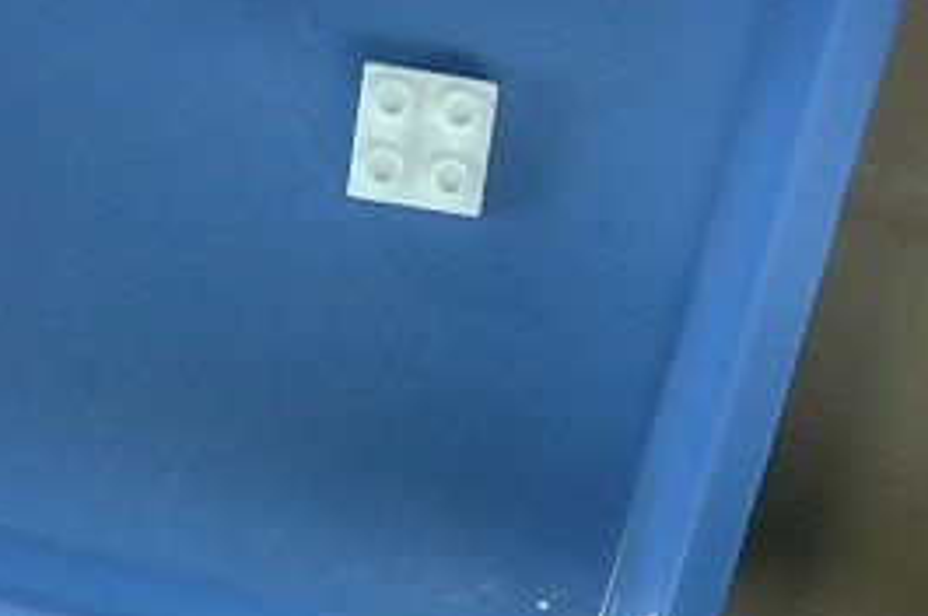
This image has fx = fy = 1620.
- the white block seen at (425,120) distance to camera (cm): 38.5
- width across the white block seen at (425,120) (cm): 3.2
